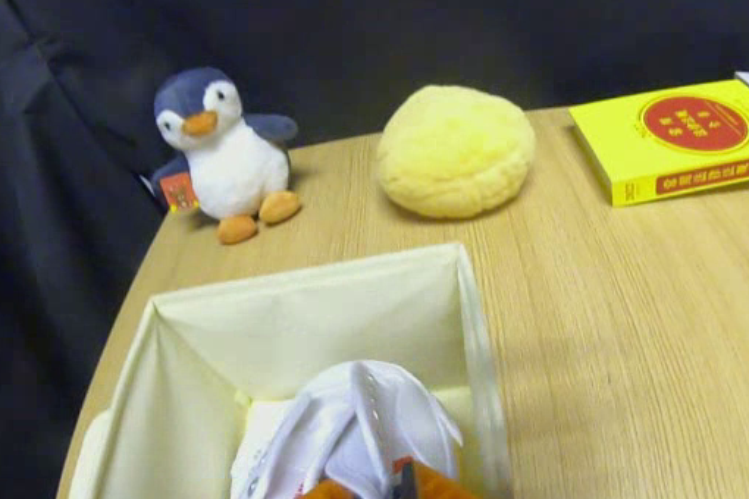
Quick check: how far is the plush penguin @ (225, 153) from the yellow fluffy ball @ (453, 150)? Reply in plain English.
Approximately 24.8 cm.

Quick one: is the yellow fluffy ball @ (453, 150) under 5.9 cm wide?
No.

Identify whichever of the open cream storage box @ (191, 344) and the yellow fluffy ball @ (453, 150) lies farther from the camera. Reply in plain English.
The yellow fluffy ball is deeper.

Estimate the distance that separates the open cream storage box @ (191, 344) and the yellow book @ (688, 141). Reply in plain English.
About 51.6 cm.

